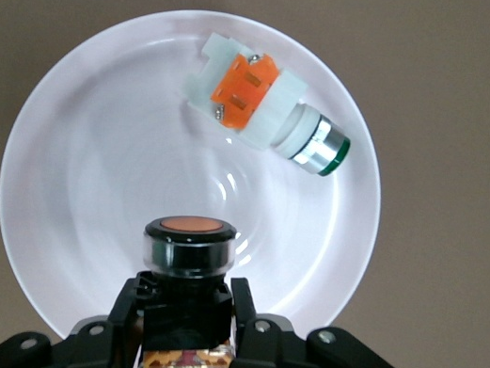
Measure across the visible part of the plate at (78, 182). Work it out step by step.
Actual size ≈ 18.1 cm
Opposite edges: (0, 173), (378, 173)
Size in the image = 378 - 0 = 378 px
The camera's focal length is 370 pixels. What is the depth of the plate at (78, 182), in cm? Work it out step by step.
Distance = focal length * actual size / size in the image = 370 * 18.1 / 378 = 17.7 cm
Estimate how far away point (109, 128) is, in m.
0.18
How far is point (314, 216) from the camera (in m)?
0.19
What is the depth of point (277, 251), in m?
0.19
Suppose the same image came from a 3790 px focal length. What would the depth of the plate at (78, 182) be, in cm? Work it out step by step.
Distance = focal length * actual size / size in the image = 3790 * 18.1 / 378 = 181.5 cm
